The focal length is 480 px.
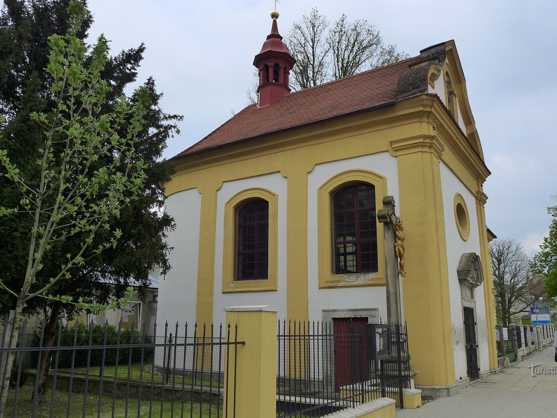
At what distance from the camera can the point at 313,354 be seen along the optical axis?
855 cm

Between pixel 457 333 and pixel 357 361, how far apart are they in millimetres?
5690

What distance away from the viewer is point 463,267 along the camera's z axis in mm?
13159

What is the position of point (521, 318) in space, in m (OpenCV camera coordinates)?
(22.74, 10.21, 45.16)

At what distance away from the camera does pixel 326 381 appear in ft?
22.7

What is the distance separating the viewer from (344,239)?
12.8 m

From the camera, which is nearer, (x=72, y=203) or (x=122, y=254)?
(x=72, y=203)

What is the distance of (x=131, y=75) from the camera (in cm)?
1197

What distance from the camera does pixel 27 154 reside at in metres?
8.49

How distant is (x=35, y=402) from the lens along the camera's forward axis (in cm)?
320

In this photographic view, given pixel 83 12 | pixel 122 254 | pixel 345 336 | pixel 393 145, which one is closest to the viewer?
pixel 83 12

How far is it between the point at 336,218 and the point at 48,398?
8244mm

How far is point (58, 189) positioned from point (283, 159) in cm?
752

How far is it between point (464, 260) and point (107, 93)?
33.6ft

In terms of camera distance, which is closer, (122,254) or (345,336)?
(345,336)

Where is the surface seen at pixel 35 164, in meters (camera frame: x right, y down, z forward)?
(-3.98, -0.73, 7.91)

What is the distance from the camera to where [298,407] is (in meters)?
7.73

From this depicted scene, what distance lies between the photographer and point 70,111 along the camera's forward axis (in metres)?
6.02

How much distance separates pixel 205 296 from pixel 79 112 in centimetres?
917

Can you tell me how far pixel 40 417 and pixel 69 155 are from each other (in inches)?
236

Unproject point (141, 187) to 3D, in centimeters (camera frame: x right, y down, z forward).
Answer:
(-213, -34, 753)

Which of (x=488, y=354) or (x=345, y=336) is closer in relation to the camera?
(x=345, y=336)

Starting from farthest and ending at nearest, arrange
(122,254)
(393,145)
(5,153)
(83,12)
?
(393,145) > (122,254) > (83,12) > (5,153)
